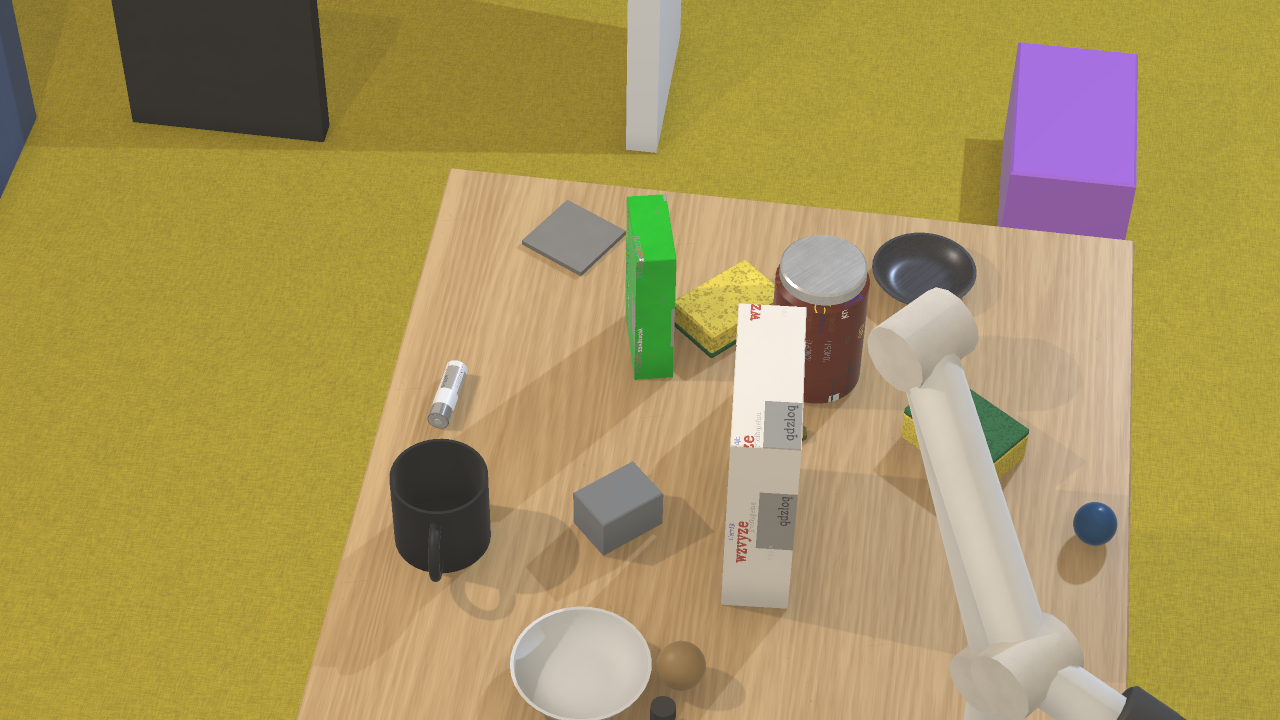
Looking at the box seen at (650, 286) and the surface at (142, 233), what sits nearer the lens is the box seen at (650, 286).
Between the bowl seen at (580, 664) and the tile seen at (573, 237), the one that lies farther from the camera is the tile.
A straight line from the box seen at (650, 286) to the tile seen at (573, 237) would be 0.24 meters long.
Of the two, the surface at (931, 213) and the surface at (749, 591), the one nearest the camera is the surface at (749, 591).
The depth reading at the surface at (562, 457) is 2.40 meters.
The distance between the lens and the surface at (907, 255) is 2.58 meters.
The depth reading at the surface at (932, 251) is 2.58 meters.
